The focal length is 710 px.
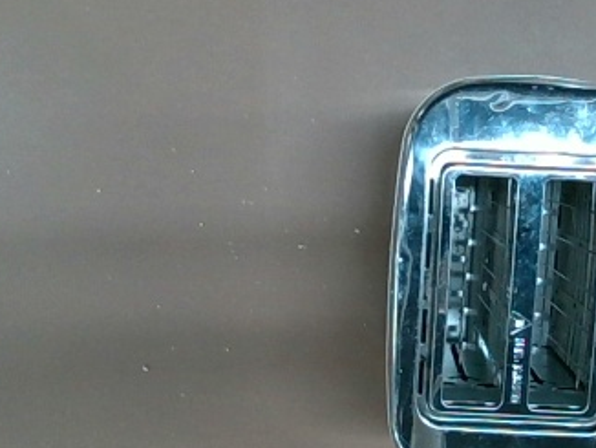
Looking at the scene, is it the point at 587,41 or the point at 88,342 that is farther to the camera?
the point at 88,342

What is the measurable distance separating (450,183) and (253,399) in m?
0.299

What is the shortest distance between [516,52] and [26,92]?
15.66 inches

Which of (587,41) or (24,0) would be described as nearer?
(587,41)

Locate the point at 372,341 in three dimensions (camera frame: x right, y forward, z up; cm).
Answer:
(6.3, 59.2, -9.9)

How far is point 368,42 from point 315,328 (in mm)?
238

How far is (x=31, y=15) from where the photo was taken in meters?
0.602

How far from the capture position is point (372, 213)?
1.909 feet

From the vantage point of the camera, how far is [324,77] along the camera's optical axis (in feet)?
1.892

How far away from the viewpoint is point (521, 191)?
39.6 cm

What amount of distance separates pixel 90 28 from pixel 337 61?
20.0 cm

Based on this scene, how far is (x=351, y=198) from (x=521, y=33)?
190 mm

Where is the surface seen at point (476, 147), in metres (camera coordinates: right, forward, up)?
(0.102, 0.396, 0.044)

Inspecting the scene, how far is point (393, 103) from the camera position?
0.571 metres

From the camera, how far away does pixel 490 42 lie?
1.829 feet

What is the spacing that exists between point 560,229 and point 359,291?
6.85 inches

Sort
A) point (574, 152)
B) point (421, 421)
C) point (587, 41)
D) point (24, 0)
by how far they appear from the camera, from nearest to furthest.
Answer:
point (574, 152) → point (421, 421) → point (587, 41) → point (24, 0)

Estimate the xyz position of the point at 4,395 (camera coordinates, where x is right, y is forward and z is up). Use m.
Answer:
(-0.250, 0.636, -0.149)

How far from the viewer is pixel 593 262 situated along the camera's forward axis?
0.414 meters

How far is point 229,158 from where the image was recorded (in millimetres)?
592

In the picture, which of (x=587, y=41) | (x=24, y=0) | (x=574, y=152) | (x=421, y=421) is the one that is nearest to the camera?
(x=574, y=152)

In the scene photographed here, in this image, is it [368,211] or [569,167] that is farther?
[368,211]

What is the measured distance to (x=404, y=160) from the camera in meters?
0.406
